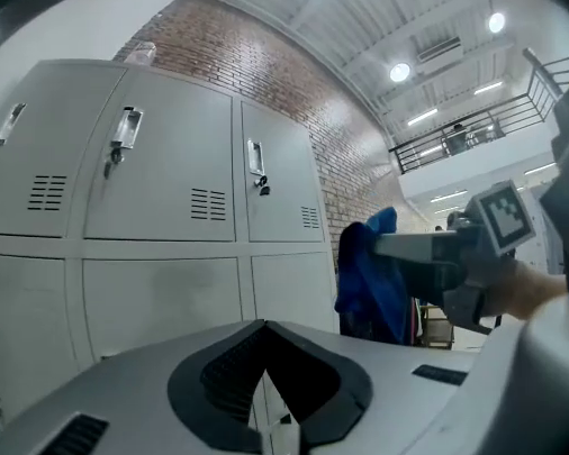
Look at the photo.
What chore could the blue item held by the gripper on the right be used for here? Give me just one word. Wiping
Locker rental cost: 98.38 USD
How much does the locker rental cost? The locker rental costs 98.38 USD.
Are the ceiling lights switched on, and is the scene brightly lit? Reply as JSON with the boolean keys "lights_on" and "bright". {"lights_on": true, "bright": true}
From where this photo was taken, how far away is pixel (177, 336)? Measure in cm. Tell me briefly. Approximately 21.0 centimeters.
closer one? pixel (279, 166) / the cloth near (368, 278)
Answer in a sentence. I'd say the cloth near (368, 278).
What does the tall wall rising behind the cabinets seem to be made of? It seems to be made of brick.
